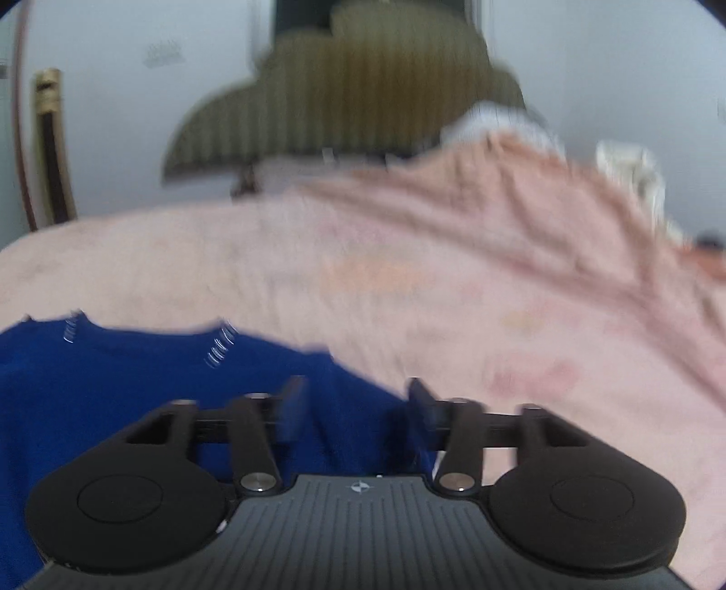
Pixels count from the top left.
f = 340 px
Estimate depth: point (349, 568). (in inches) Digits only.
1.5
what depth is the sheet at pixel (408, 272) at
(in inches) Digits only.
13.0
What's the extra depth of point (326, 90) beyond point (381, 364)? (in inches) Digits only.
37.3
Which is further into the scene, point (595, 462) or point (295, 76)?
point (295, 76)
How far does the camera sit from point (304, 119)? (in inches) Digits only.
47.7
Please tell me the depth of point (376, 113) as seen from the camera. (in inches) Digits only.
50.8
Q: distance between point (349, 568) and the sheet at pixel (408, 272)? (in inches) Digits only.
12.0
